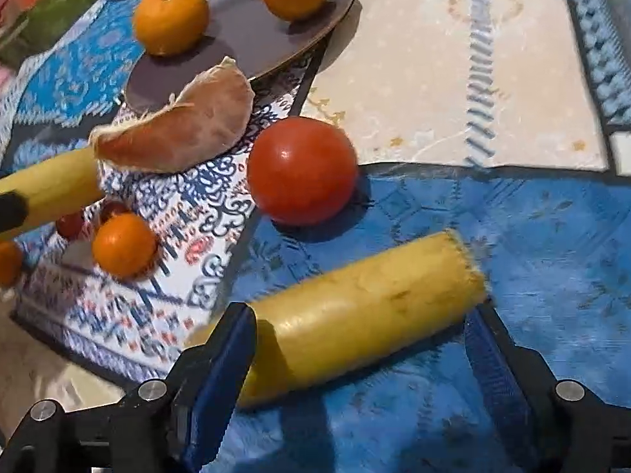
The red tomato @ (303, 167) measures 0.05 metres across.
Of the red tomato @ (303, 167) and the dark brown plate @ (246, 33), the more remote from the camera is the dark brown plate.
